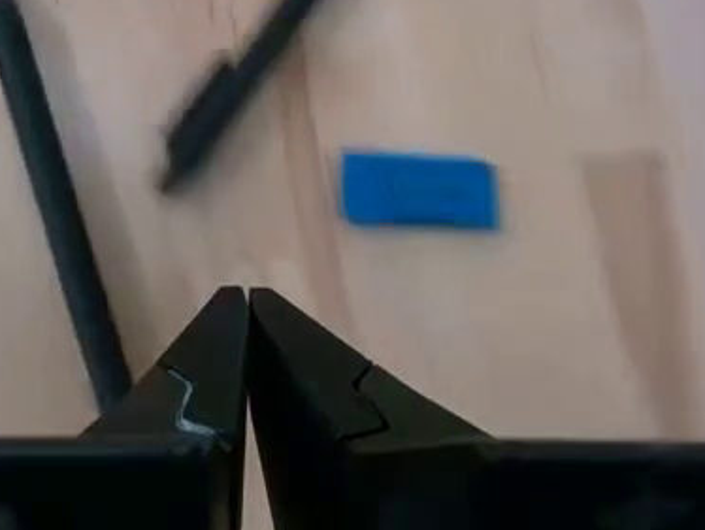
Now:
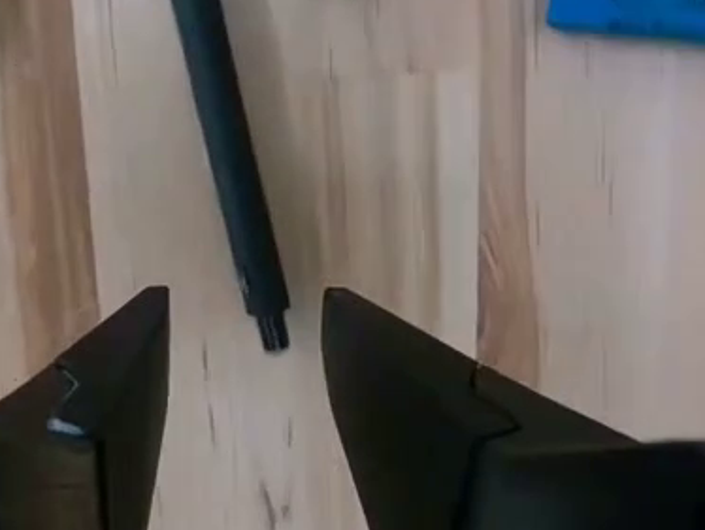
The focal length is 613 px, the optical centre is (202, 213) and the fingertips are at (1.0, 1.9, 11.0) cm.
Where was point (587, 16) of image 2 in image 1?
[373, 208]
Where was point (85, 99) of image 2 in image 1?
out of view
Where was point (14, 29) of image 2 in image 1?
out of view
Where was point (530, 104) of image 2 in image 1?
[346, 283]
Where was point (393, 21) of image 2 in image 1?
[227, 227]
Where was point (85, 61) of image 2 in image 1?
out of view
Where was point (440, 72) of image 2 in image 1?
[270, 261]
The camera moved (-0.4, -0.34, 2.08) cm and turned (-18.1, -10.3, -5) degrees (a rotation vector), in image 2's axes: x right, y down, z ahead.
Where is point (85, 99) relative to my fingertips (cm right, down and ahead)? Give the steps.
Same point in image 1: out of view, so can't triangulate
Depth by eye: about 13.2 cm
Right of the camera = (x - centre x) * depth / focal length = (85 - 202) * 13.2 / 613 = -2.5 cm
Down from the camera = (y - centre y) * depth / focal length = (99 - 213) * 13.2 / 613 = -2.5 cm
From the fingertips = (right, down, depth) - fingertips = (-2.5, -2.5, 13.2) - (1.0, 1.9, 11.0) = (-3.5, -4.4, 2.2) cm
Between the fingers? no
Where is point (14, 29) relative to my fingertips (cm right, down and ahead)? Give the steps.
Same point in image 1: out of view, so can't triangulate
Depth by eye: about 12.9 cm
Right of the camera = (x - centre x) * depth / focal length = (14 - 202) * 12.9 / 613 = -4.0 cm
Down from the camera = (y - centre y) * depth / focal length = (29 - 213) * 12.9 / 613 = -3.9 cm
From the fingertips = (right, down, depth) - fingertips = (-4.0, -3.9, 12.9) - (1.0, 1.9, 11.0) = (-5.0, -5.8, 1.9) cm
Between the fingers? no
